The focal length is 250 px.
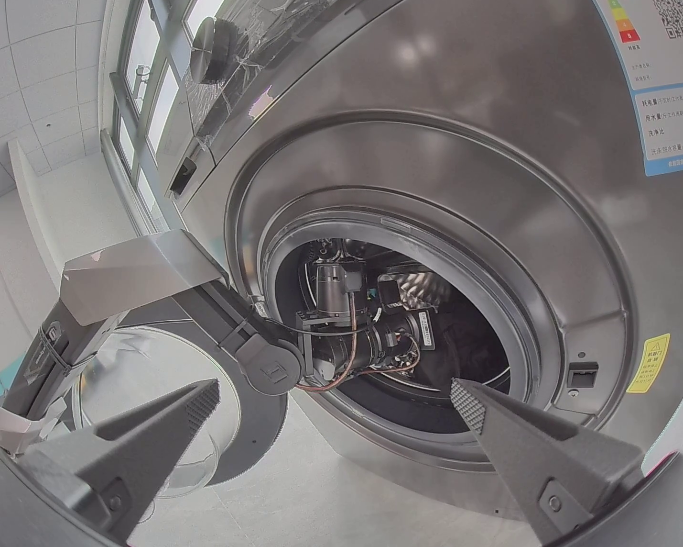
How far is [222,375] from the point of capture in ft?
1.14

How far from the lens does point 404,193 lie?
15.1 centimetres

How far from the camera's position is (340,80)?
0.12 m

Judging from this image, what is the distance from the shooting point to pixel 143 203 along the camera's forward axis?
8.460ft

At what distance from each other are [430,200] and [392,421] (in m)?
0.32

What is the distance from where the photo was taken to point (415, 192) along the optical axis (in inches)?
5.75

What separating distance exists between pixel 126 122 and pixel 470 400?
315.5 centimetres

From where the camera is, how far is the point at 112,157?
2302 millimetres

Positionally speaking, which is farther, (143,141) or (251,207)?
(143,141)

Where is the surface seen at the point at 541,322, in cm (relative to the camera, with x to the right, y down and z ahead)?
(13.2, 3.4, 13.8)

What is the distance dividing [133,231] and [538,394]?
12.538 ft

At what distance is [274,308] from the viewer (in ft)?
1.08

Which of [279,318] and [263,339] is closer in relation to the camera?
[263,339]

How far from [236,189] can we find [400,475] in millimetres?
593

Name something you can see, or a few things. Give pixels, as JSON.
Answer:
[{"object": "garment", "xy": [467, 350]}]

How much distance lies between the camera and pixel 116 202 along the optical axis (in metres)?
2.45

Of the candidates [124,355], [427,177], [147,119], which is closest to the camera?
[427,177]

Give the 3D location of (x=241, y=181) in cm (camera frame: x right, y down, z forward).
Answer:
(-10.0, -9.1, 22.6)
